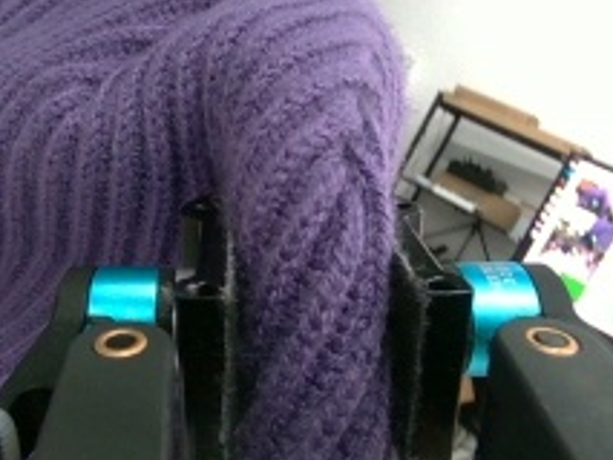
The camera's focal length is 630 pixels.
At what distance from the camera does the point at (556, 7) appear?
122.3 inches

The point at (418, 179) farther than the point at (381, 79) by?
123.9 inches

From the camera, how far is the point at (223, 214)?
3.8 inches

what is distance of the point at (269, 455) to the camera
3.4 inches

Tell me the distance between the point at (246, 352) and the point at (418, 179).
126.9 inches

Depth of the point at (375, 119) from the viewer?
3.8 inches

